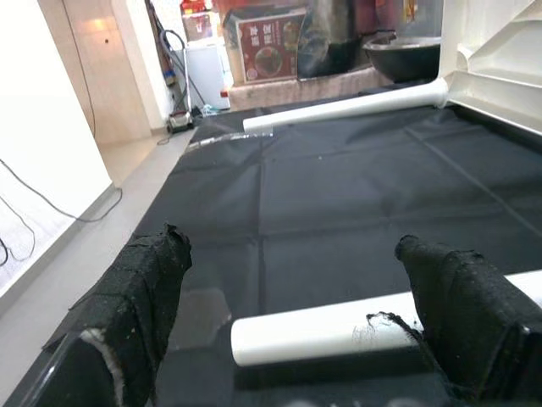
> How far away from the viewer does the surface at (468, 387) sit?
7.3 centimeters.
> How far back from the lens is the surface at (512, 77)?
46.9 centimeters.
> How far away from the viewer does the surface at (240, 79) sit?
122.9 centimeters.
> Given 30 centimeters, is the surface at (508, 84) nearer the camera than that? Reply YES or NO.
NO.
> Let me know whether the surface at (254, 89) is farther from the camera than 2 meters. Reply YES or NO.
NO.
